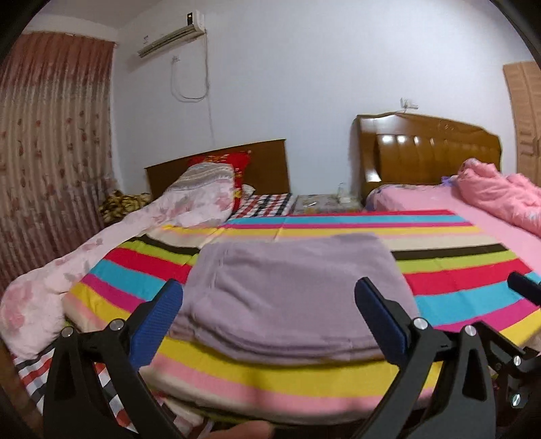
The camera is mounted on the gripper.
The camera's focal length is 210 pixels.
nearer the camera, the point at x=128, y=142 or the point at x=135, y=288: the point at x=135, y=288
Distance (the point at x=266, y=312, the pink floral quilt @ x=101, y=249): 2.8 feet
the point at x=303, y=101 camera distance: 4.9 feet
